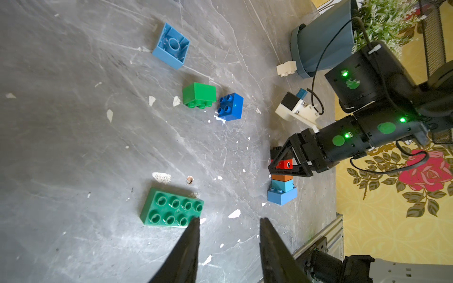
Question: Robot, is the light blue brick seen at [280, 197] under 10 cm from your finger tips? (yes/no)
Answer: No.

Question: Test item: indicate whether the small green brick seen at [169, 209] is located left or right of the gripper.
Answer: That's left.

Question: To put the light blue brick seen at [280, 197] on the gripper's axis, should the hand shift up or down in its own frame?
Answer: The gripper should go down.

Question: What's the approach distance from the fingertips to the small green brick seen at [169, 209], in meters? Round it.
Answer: About 0.06 m along the axis.

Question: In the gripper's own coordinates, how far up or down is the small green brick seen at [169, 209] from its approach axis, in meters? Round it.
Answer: The gripper should go 0.06 m down.

